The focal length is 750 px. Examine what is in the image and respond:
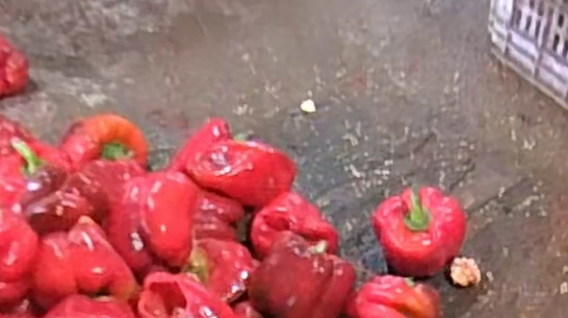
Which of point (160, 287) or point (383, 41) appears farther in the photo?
point (383, 41)

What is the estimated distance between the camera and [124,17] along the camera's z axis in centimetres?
117.0

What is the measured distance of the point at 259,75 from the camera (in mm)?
1055

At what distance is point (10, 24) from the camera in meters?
1.189

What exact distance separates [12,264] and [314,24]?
609 millimetres

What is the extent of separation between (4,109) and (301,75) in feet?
1.244

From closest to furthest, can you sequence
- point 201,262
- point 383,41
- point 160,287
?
point 160,287, point 201,262, point 383,41

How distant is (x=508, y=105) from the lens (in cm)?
97.6

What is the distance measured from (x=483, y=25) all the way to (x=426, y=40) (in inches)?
3.48

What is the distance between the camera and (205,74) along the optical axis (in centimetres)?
106.9

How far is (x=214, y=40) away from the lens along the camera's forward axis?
111.7 centimetres

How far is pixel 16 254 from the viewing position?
647mm

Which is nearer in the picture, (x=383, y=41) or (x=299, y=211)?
(x=299, y=211)

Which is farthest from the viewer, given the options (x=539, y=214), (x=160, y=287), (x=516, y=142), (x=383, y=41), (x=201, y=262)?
(x=383, y=41)

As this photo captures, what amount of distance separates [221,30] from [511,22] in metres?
0.412

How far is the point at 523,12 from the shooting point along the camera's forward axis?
0.980 meters

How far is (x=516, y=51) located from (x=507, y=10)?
0.058 meters

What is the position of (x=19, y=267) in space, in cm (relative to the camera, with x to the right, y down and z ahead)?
(-20.7, 8.9, 64.6)

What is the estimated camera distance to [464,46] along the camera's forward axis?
106.4 cm

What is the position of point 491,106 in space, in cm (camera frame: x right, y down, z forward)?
(27.3, -7.1, 97.6)

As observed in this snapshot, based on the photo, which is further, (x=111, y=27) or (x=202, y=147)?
(x=111, y=27)

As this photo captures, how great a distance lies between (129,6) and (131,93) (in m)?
0.198

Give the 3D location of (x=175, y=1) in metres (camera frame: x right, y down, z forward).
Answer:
(-0.155, -0.233, 1.197)
